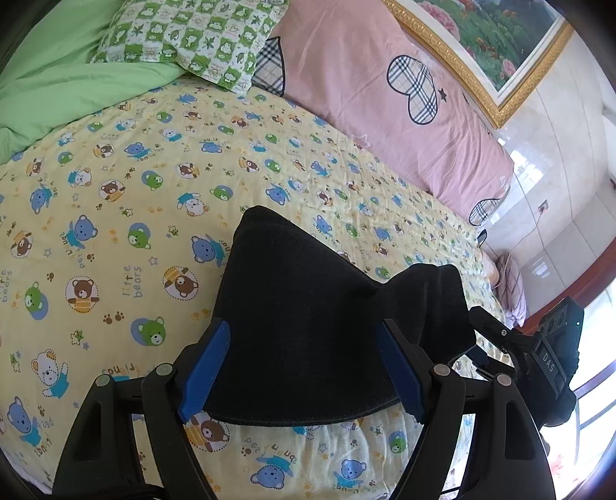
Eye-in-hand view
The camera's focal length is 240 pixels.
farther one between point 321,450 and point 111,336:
Point 321,450.
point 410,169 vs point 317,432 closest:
Point 317,432.
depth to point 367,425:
7.3 inches.
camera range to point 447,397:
2.1 inches.
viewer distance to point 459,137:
22.1 inches.
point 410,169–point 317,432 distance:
26.9 inches.
